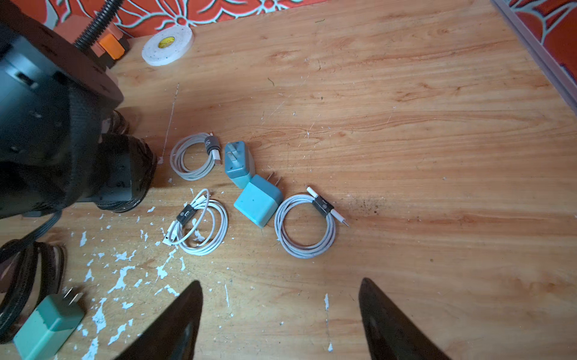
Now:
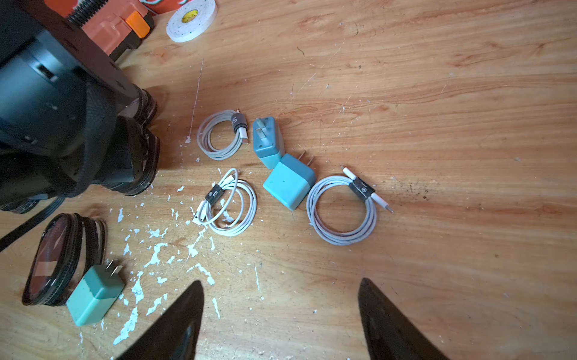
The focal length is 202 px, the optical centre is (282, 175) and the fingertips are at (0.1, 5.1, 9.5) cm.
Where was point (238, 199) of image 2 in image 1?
[209, 219]
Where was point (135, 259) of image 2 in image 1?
[98, 284]
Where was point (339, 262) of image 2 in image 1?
[303, 274]
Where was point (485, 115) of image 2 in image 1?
[420, 142]
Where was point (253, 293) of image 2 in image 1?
[223, 311]
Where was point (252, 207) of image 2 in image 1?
[224, 225]
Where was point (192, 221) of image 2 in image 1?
[162, 242]
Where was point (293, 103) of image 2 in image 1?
[263, 128]
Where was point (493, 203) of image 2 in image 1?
[428, 215]
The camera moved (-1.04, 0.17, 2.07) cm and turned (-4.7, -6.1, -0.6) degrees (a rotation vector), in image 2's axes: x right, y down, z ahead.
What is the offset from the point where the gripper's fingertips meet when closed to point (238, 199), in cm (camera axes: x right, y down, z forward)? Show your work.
Match in image 1: (209, 219)
Lens distortion: small
With the camera's turn undone = (209, 219) rotated by (4.7, 6.1, 0.6) degrees = (233, 200)
Disparity in x = 233 - 238 = -5 px, too small to triangulate
Depth by eye ≈ 25.3 cm
Right of the camera ≈ -5.5 cm
Down from the camera ≈ 2.8 cm
Offset = (right, down, depth) - fingertips = (-5.5, 2.8, 25.3) - (0.1, 5.1, 9.5) = (-5.6, -2.3, 15.8) cm
Between the fingers? no
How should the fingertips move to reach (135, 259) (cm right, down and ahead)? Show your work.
Match in image 1: (98, 284)
Lens distortion: small
With the camera's turn undone = (98, 284) rotated by (4.7, 6.1, 0.6) degrees = (139, 254)
Disparity in y = 254 - 259 = -5 px, too small to triangulate
Depth by eye ≈ 26.0 cm
Right of the camera ≈ -18.9 cm
Down from the camera ≈ 10.1 cm
Offset = (right, down, depth) - fingertips = (-18.9, 10.1, 26.0) - (0.1, 5.1, 9.5) = (-19.0, 5.0, 16.5) cm
Between the fingers? no
